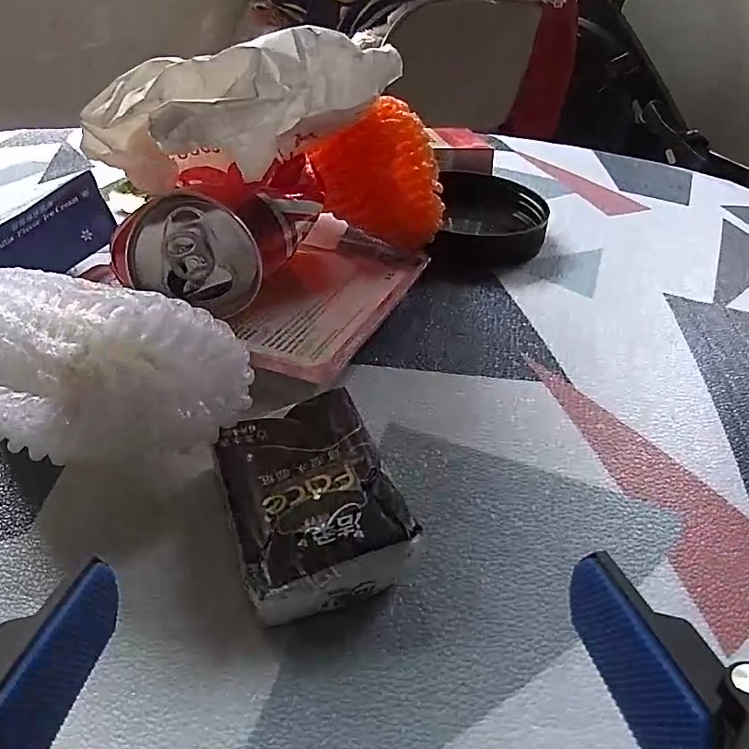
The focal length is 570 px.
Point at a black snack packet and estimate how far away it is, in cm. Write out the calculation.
Pixel: (314, 520)
Opposite edges: (234, 533), (391, 479)
Size in pixels = √((391 − 234)² + (533 − 479)²) = 166 px
Physical size ≈ 4.5 cm
Distance from the camera = focal length × physical size / size in pixels = 570 × 4.5 / 166 = 15.5 cm
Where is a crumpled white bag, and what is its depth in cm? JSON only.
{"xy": [245, 100], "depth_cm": 13.3}
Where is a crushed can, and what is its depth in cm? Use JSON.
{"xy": [190, 257], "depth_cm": 19.6}
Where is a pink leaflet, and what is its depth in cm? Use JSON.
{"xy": [328, 317], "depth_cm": 22.4}
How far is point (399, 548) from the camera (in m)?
0.141
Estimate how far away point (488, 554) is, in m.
0.161
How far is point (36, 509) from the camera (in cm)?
17.3
